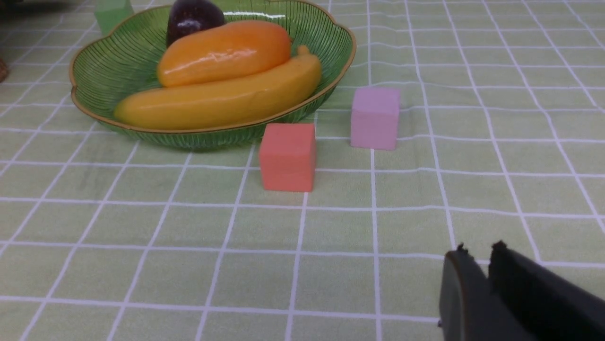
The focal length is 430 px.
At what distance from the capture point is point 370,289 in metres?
0.247

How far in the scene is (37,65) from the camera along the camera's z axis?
0.465 metres

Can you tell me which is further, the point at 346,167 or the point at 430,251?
the point at 346,167

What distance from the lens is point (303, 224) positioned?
284 mm

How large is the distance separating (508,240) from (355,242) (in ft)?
0.308

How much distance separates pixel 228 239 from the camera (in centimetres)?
27.8

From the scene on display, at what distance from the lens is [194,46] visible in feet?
1.127

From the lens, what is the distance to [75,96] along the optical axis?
0.335 m

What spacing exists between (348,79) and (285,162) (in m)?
0.161

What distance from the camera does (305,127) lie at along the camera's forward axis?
303 millimetres

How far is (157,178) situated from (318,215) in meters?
0.128

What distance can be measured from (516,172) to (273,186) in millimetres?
174

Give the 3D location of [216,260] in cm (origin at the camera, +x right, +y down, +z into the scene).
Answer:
(-5.9, 5.1, 26.6)

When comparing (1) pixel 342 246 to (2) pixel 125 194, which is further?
(2) pixel 125 194

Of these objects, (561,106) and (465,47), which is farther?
(465,47)

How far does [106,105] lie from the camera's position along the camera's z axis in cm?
37.2

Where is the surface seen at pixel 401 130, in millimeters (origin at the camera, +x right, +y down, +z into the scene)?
(74, -39, 350)

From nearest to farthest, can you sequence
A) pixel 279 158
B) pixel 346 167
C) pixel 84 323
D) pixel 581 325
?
1. pixel 581 325
2. pixel 84 323
3. pixel 279 158
4. pixel 346 167

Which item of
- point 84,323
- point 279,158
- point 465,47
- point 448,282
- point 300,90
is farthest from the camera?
point 465,47

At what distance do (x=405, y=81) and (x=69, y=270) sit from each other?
0.312 m

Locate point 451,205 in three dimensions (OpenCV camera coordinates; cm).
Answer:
(9.4, 1.9, 28.9)

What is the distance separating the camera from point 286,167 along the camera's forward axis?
0.291m

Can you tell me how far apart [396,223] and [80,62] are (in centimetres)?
30.7
